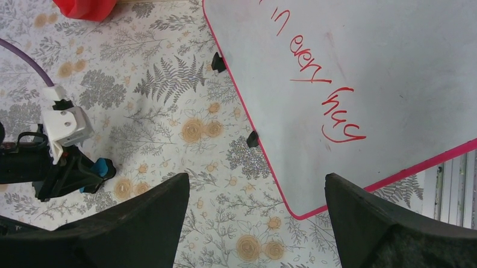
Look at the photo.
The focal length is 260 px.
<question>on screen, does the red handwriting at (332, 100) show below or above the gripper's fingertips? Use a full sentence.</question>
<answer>In the photo, the red handwriting at (332, 100) is above the gripper's fingertips.</answer>
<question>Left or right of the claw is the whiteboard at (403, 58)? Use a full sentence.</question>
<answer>Measured against the claw, the whiteboard lies right.</answer>
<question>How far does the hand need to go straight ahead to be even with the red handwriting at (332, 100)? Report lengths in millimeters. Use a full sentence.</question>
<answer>The approach depth from the fingertips to the red handwriting at (332, 100) is about 113 millimetres.</answer>
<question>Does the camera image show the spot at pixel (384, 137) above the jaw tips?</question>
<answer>Yes.</answer>
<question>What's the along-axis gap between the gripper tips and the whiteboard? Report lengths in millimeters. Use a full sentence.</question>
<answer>In the gripper's forward direction, the gap from the tips to the whiteboard measures 83 millimetres.</answer>
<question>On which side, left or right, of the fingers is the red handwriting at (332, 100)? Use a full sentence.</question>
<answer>The red handwriting at (332, 100) is positioned to the gripper's right.</answer>
